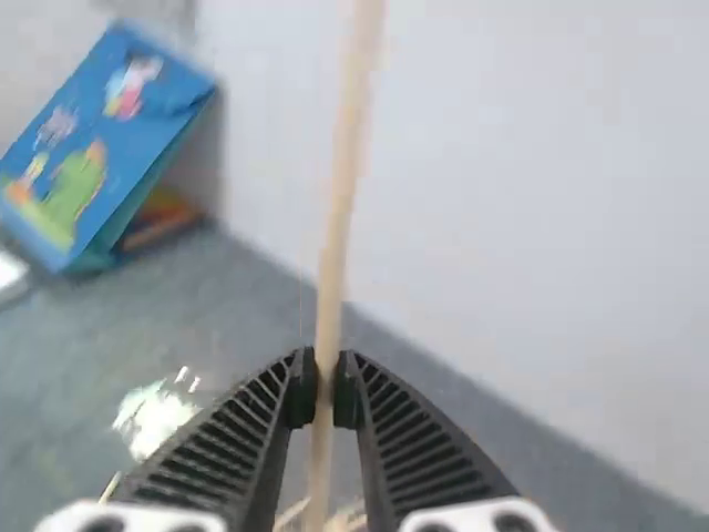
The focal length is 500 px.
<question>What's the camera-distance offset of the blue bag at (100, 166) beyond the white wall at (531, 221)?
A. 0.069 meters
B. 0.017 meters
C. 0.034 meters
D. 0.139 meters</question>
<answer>D</answer>
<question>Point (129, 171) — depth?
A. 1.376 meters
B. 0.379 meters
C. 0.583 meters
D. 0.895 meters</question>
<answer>C</answer>
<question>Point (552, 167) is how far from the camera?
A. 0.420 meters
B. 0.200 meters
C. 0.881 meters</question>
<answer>A</answer>
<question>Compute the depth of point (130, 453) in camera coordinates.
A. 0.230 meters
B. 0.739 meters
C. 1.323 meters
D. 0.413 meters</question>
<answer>D</answer>
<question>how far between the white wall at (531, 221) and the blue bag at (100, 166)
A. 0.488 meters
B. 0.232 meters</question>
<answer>A</answer>
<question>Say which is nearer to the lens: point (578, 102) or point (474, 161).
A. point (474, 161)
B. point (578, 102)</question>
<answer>B</answer>
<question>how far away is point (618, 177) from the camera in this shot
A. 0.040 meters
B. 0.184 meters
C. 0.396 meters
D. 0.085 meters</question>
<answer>C</answer>
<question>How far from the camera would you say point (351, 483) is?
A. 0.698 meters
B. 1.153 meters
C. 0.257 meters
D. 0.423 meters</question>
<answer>D</answer>
